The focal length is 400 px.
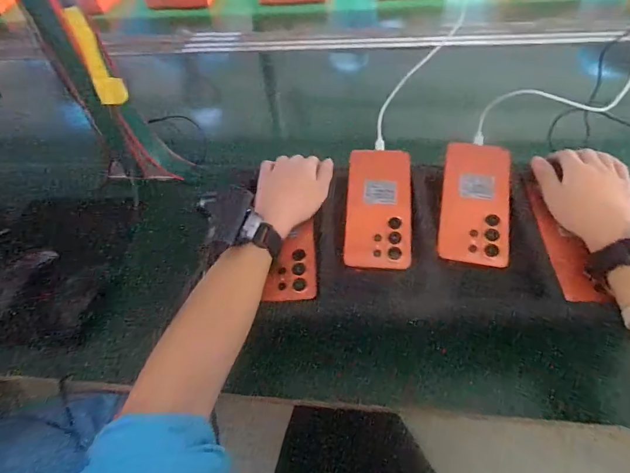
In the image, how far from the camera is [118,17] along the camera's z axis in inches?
46.52

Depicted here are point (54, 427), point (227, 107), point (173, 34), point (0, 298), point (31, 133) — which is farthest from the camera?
point (227, 107)

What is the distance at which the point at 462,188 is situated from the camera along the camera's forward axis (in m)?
0.49

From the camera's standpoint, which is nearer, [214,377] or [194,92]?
[214,377]

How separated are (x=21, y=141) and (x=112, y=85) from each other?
2.763ft

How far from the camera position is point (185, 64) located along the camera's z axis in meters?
1.56

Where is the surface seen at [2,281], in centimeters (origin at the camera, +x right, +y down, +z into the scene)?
(-44.5, 6.4, 57.0)

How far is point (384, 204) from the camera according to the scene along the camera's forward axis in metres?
0.49

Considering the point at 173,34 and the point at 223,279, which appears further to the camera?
the point at 173,34

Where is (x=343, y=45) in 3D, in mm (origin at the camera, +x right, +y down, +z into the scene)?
(68, -456, 955)

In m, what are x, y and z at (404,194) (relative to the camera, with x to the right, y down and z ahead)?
(0.113, -0.053, 0.501)

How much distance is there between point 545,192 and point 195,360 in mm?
431

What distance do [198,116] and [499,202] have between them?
1337 millimetres

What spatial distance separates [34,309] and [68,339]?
95 millimetres

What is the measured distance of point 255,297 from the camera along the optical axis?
1.321ft

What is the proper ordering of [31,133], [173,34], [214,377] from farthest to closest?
[173,34]
[31,133]
[214,377]

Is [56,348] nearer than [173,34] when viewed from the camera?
Yes

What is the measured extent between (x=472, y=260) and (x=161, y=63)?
1.45m

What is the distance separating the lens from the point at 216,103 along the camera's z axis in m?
1.72

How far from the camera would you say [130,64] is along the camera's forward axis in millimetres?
1442

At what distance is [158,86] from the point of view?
154.7 cm

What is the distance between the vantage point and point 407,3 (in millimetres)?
1146

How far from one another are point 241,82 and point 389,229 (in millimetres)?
1399
